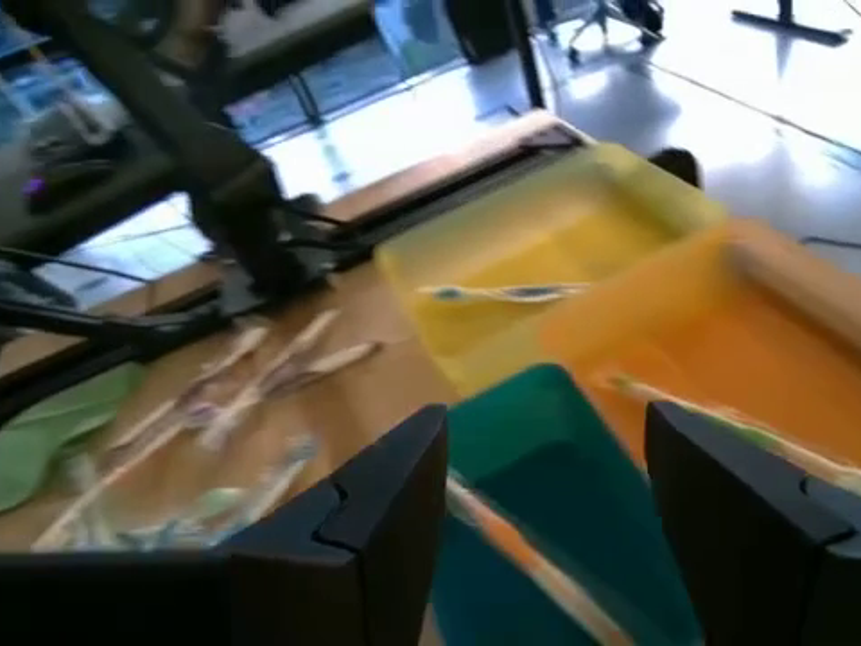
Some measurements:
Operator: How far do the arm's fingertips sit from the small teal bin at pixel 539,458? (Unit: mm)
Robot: 299 mm
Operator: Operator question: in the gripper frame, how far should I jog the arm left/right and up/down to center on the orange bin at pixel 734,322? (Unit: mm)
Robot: right: 167 mm and down: 101 mm
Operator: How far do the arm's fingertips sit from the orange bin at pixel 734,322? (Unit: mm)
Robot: 376 mm
